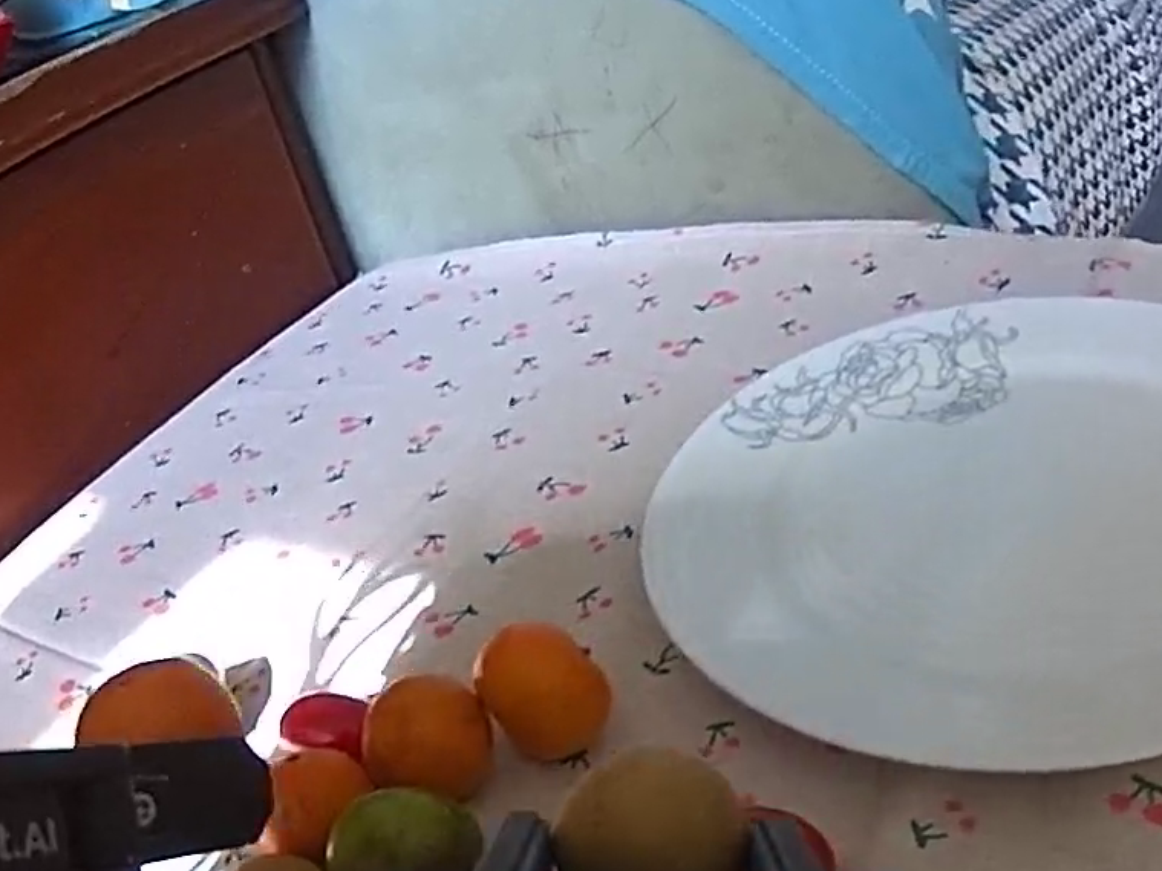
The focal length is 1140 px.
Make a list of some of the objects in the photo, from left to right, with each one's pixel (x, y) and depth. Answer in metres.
- orange fruit: [310, 789]; 0.248 m
- red fruit: [317, 720]; 0.276 m
- orange fruit: [432, 733]; 0.255 m
- orange fruit: [536, 681]; 0.257 m

